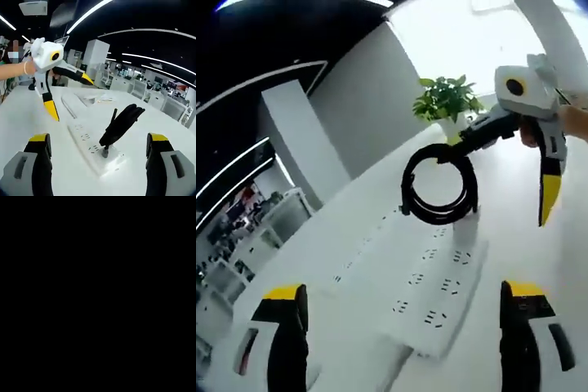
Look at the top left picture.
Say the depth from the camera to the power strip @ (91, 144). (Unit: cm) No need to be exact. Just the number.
20

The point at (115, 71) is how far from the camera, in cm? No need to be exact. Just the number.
459

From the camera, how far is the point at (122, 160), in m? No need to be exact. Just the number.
0.19

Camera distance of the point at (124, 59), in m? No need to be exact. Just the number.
4.74

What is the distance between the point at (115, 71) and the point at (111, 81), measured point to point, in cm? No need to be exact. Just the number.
172

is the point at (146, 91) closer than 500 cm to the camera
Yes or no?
yes

